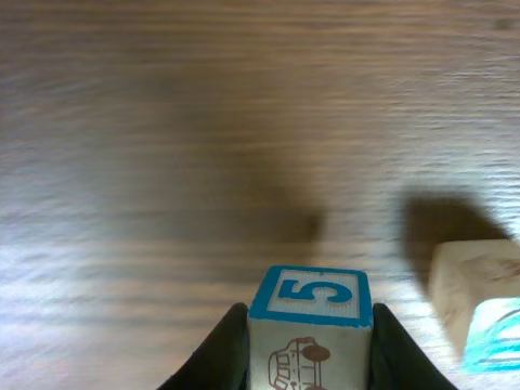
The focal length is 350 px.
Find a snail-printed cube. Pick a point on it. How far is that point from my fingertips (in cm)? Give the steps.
Where the fingertips would meet: pixel (307, 323), depth ≈ 9.5 cm
Snail-printed cube: pixel (309, 314), depth ≈ 7.9 cm
Forward = object depth − fingertip depth = 7.9 − 9.5 = -1.6 cm
Right of the fingertips ≈ 0.1 cm
Down from the fingertips ≈ -0.8 cm
Straight-line distance = √(forward² + right² + down²) = √((-1.6)² + 0.1² + (-0.8)²) = 1.8 cm
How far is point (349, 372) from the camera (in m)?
0.08
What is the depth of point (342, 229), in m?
0.12
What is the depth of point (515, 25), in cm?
9.5
